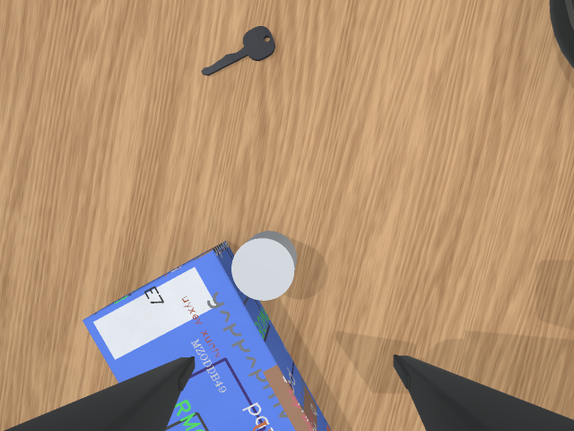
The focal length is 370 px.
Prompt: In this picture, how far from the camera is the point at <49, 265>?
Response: 27cm

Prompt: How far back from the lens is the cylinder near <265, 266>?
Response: 22cm

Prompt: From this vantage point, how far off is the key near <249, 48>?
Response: 24cm

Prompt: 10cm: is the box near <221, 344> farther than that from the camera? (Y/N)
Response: Y

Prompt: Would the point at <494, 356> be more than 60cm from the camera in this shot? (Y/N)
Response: N

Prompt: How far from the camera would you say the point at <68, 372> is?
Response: 27cm

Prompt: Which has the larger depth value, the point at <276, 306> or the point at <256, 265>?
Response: the point at <276, 306>

